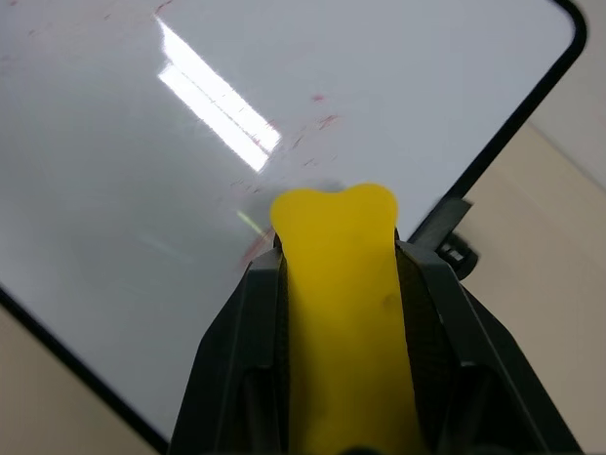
**How much distance separates the camera from the spot at (284, 348)? Answer in centimetres.**
7.3

**So how far away from us is the spot at (383, 328) in this picture? Answer in centimetres.**
8.3

**The spot at (315, 322) closer than the drawings at (321, 121)?**
Yes

**What is the true 3D distance from the drawings at (321, 121) to the spot at (203, 248)? Answer in centimetres.**
5.3

**The spot at (203, 248) vs the spot at (420, 404): is the first one nearer the camera?**
No

